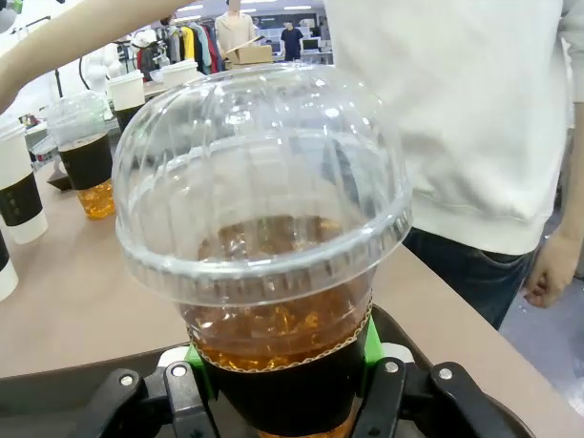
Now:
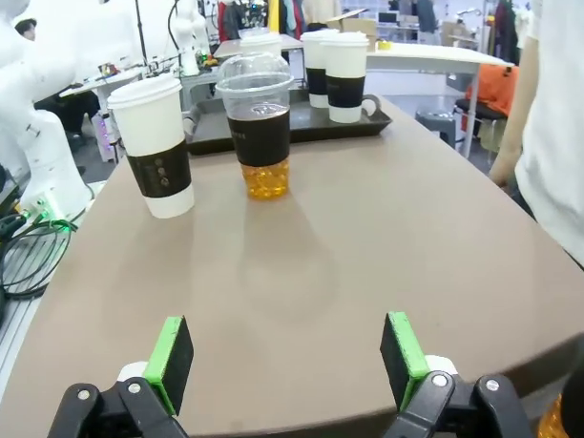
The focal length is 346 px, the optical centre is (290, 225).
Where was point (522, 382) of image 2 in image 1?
hidden
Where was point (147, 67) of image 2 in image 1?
hidden
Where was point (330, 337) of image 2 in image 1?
[100, 320]
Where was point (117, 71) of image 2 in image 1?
[37, 121]
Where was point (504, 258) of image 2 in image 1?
hidden
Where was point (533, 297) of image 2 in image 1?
hidden
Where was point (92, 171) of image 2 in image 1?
hidden
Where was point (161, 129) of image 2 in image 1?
[8, 166]
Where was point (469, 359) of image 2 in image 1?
hidden
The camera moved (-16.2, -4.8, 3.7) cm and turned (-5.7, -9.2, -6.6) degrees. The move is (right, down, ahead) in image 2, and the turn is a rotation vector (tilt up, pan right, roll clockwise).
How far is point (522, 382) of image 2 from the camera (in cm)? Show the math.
Match in image 1: hidden, so can't triangulate
Estimated depth ≈ 18.5 cm
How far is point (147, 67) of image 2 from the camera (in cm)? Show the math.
Match in image 1: hidden, so can't triangulate
Estimated depth ≈ 222.0 cm
